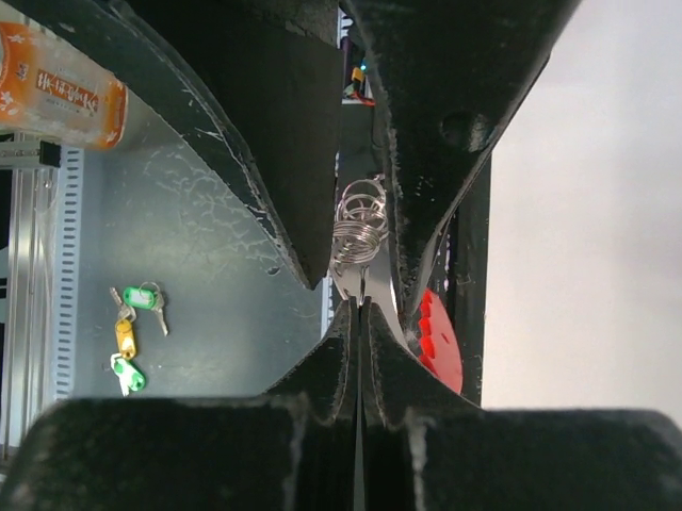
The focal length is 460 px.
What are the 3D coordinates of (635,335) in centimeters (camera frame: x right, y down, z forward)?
(25.7, 7.0, 38.5)

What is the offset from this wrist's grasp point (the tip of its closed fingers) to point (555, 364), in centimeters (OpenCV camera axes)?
(18.9, 8.2, 25.7)

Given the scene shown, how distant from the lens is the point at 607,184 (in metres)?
0.396

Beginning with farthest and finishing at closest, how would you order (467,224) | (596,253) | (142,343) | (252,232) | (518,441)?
1. (142,343)
2. (252,232)
3. (467,224)
4. (596,253)
5. (518,441)

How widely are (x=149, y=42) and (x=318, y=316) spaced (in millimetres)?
426

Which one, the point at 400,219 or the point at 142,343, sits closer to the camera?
the point at 400,219

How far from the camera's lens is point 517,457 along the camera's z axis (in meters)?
0.030

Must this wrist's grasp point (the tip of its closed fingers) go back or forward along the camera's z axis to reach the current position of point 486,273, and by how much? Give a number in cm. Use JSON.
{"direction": "forward", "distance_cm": 28.5}

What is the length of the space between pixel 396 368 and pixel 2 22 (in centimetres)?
54.1

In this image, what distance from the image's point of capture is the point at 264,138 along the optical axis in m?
0.093

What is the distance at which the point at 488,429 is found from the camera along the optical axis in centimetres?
3.2

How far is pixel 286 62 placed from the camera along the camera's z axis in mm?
95

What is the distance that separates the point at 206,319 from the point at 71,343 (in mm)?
206

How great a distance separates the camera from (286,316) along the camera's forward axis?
0.494 metres

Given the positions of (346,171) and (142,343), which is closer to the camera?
(346,171)

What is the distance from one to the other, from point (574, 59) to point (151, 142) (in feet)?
1.535

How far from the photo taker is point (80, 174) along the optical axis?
59.8cm

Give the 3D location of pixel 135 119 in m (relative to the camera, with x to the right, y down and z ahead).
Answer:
(-0.249, -0.165, 0.569)

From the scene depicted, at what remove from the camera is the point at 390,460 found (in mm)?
47

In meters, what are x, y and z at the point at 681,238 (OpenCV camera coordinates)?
(0.291, -0.014, 0.375)

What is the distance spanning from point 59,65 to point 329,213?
482 millimetres

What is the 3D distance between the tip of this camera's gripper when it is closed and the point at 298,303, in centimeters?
34.5

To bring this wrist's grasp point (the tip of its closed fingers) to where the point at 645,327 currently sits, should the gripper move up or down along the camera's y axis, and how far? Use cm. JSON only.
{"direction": "down", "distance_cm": 4.6}

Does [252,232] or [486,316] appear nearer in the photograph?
[486,316]

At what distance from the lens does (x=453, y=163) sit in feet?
0.242

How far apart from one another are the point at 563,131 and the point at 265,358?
14.73 inches

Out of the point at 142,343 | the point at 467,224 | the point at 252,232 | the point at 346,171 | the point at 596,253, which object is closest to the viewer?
the point at 596,253
